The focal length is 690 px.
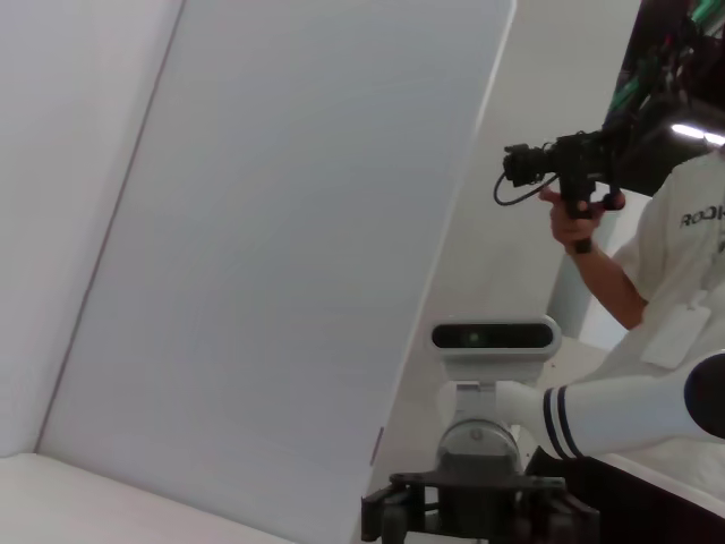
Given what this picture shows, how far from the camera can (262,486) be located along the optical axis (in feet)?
2.691

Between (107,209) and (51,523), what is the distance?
1.161 ft

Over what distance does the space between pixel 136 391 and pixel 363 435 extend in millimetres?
277

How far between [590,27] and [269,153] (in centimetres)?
143.1

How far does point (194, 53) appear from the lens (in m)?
0.843

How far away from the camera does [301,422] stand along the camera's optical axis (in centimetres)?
82.2

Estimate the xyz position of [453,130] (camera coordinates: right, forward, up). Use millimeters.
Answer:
(117, 824, 172)

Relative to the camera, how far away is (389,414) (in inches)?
32.44

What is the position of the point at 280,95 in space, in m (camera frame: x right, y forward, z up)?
(-0.090, 0.836, 0.217)

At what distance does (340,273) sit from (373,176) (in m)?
0.123

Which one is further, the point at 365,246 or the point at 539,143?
the point at 539,143

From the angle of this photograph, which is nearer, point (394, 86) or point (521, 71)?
point (394, 86)

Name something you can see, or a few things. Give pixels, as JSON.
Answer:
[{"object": "person", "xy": [668, 283]}]

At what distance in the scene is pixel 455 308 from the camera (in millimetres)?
1912

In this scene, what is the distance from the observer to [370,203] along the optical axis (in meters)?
0.825

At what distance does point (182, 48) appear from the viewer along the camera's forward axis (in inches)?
33.21

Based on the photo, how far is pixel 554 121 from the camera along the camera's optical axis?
192.0cm
